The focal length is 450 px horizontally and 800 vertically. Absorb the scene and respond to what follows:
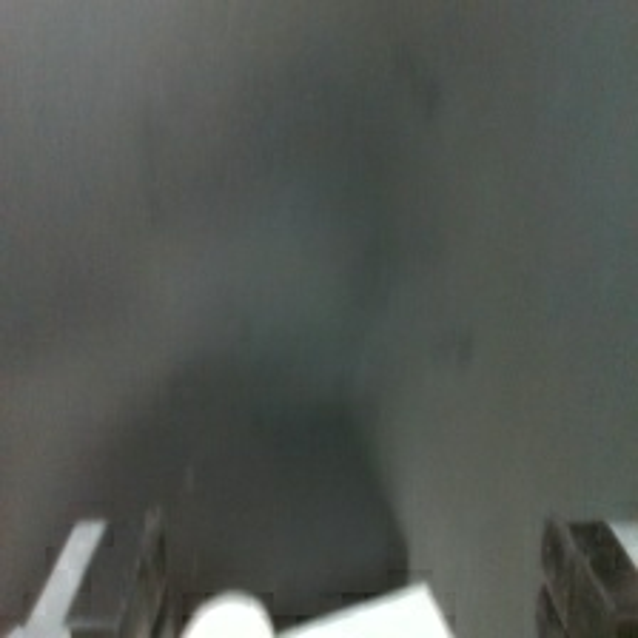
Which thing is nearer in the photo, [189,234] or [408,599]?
[189,234]

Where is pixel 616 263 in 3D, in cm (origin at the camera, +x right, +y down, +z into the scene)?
(9.1, -0.9, 14.0)

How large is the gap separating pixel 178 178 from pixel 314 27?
0.037m

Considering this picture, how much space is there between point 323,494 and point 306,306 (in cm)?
2.9

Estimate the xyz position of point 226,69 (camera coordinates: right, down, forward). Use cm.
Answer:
(-2.1, -3.0, 9.9)

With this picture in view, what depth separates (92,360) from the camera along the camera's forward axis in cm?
9.8

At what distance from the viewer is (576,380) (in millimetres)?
140

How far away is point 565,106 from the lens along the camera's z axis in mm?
127

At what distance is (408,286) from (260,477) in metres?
0.047

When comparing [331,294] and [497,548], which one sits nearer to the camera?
[331,294]

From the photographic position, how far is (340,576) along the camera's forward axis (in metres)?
0.123

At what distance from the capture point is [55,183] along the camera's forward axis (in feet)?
0.301

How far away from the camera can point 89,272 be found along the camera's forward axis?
0.313ft

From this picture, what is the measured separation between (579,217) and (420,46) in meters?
0.060

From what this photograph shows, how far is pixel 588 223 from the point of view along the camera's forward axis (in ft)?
0.442

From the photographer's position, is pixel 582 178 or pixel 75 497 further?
pixel 582 178

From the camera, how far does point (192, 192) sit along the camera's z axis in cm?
10.0

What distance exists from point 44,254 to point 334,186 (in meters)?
0.063

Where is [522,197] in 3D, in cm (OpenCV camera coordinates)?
(5.6, -1.8, 12.7)

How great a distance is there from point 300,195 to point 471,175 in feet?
0.156

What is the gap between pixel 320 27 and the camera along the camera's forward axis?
0.104m
